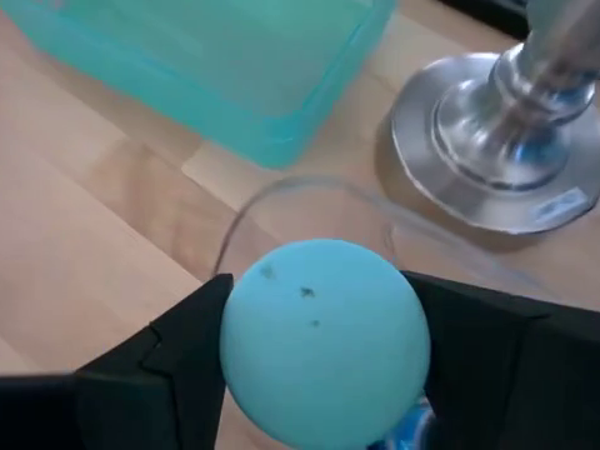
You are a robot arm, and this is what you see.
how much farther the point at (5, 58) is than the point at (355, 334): 214 millimeters
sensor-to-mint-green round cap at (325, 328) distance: 83 millimeters
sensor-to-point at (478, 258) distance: 249 millimeters
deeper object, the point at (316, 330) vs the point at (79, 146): the point at (79, 146)
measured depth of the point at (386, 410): 79 millimeters
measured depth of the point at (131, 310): 230 millimeters
